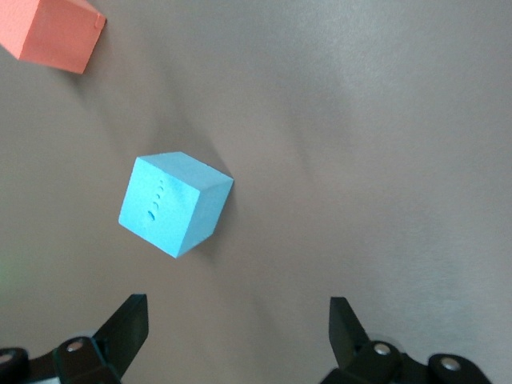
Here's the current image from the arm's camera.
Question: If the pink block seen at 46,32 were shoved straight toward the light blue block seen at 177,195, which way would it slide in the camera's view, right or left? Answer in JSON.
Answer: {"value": "right"}

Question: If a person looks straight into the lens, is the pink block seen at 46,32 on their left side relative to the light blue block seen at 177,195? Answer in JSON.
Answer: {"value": "no"}

